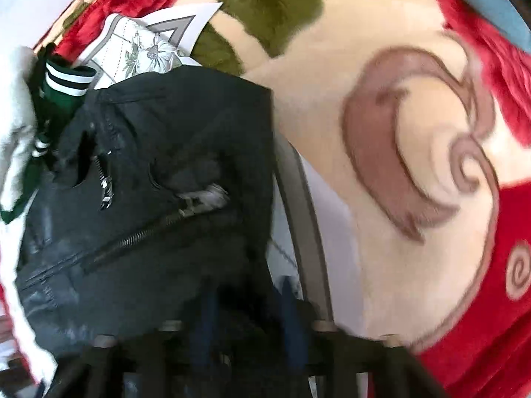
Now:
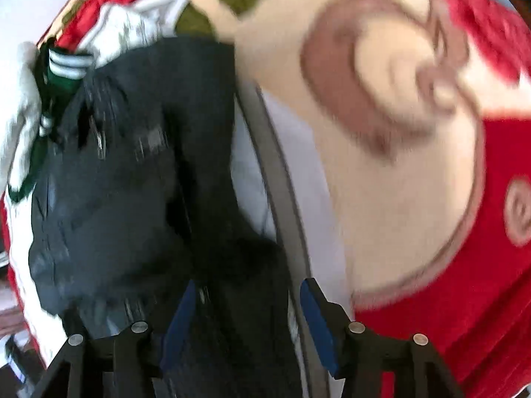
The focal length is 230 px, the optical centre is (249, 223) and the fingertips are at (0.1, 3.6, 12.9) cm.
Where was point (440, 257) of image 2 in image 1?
[448, 320]
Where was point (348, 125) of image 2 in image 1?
[384, 206]
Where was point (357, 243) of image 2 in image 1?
[378, 317]
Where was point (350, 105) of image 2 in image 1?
[388, 183]
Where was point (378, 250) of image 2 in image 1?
[395, 320]
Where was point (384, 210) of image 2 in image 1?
[405, 286]
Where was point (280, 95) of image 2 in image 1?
[318, 163]
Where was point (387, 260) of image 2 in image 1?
[403, 327]
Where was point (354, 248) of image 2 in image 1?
[375, 322]
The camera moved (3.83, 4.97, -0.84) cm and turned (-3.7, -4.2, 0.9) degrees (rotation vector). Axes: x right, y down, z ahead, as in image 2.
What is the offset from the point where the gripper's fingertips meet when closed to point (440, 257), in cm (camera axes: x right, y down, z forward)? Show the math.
Match in image 1: (448, 320)
Lens distortion: too large to triangulate
Estimated depth ≈ 13.8 cm
Right of the camera ≈ 15.7 cm
Down from the camera ≈ 2.8 cm
From the fingertips = (right, down, depth) - fingertips = (15.7, 2.8, 13.8) - (0.1, 3.6, 12.9) = (15.6, -0.8, 0.9) cm
Between the fingers? no
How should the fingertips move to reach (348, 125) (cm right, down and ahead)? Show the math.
Match in image 1: (384, 206)
Lens distortion: too large to triangulate
Estimated depth ≈ 15.4 cm
Right of the camera ≈ 7.7 cm
Down from the camera ≈ -7.6 cm
From the fingertips = (right, down, depth) - fingertips = (7.7, -7.6, 15.4) - (0.1, 3.6, 12.9) = (7.6, -11.2, 2.5) cm
Between the fingers? no
